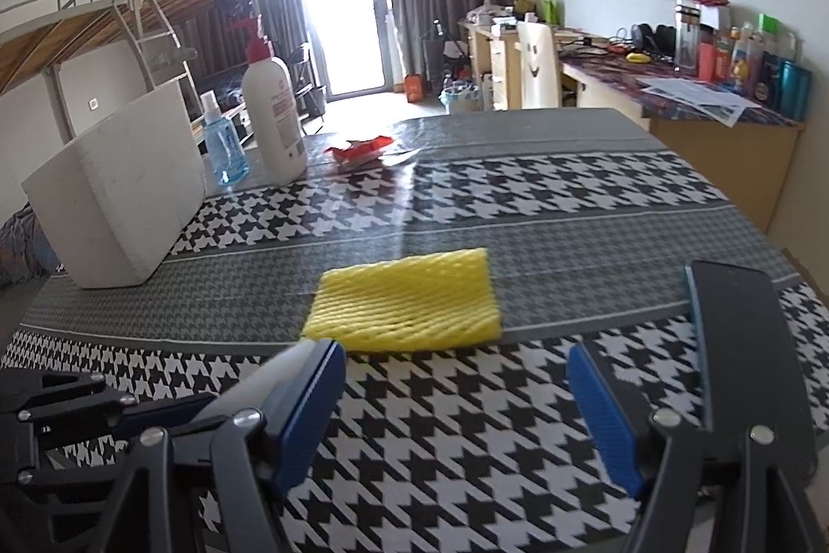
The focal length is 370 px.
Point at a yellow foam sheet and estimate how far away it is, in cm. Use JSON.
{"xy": [405, 308], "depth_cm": 19.5}
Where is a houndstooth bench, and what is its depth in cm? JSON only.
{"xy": [515, 468], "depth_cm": 13.3}
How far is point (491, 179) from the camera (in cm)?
32.9
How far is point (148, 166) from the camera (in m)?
0.26
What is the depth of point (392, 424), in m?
0.15
